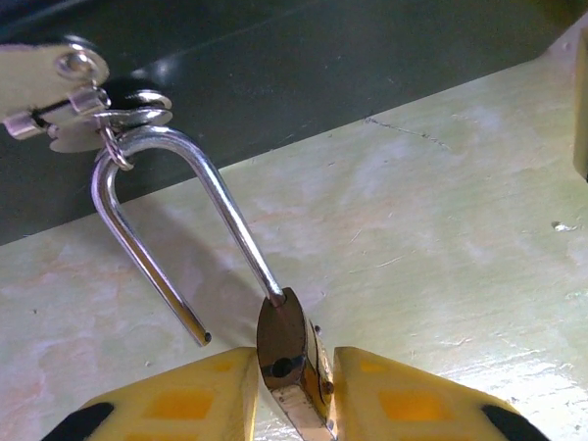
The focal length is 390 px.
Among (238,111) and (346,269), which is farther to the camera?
(346,269)

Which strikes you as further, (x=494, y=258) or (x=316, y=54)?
(x=494, y=258)

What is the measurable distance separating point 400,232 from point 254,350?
5.9 cm

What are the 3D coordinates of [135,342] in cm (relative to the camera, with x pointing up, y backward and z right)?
(-4.0, -12.6, -5.2)

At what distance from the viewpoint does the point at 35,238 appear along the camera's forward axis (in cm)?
13.2

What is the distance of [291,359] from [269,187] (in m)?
0.058

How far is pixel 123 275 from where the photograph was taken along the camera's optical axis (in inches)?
5.04

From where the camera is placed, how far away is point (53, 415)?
0.415ft

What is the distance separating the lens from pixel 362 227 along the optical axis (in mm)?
121

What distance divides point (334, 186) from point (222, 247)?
41 mm

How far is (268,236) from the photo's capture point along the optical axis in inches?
4.89

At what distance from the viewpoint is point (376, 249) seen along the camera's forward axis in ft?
0.395

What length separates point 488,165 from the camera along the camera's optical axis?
0.119 m

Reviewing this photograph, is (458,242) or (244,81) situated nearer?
(244,81)

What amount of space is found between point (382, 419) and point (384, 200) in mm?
73

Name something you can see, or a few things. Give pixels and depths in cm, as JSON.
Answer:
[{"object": "brass padlock", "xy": [292, 371], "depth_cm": 8.3}, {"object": "table", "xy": [447, 213], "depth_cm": 11.9}]

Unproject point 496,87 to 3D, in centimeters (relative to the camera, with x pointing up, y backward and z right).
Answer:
(4.2, -12.1, 6.3)

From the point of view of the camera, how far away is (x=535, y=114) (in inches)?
4.68
